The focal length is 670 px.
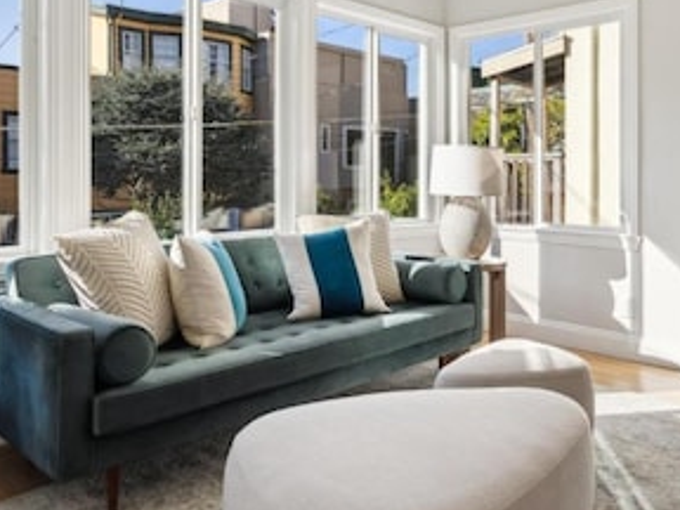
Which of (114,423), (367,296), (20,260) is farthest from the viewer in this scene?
(367,296)

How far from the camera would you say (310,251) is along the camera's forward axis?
3289mm

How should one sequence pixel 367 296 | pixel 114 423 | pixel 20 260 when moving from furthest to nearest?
pixel 367 296
pixel 20 260
pixel 114 423

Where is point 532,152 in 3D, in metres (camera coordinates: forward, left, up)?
(4.40, -1.29, 0.70)

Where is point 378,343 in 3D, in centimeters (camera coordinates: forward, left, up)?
(303, -17, -38)

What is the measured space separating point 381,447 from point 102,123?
6.95 ft

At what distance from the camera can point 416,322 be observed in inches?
126

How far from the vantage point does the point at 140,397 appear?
222 cm

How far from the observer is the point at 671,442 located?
9.27ft

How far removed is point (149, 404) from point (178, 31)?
1984mm

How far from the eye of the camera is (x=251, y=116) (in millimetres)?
3756

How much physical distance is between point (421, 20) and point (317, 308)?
242cm

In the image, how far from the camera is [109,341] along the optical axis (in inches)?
84.7

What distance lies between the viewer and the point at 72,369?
2.10 meters

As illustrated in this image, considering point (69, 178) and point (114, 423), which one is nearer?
point (114, 423)

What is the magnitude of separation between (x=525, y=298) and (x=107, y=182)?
9.05 feet

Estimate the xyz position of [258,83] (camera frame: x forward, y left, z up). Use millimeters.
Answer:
(3778, 472, 998)

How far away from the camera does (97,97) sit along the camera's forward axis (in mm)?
3050

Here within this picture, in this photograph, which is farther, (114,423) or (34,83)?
(34,83)

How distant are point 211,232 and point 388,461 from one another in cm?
221

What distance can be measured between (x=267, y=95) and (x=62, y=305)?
6.01ft

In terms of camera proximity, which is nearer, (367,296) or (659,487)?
(659,487)

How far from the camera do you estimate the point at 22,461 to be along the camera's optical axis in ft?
8.98
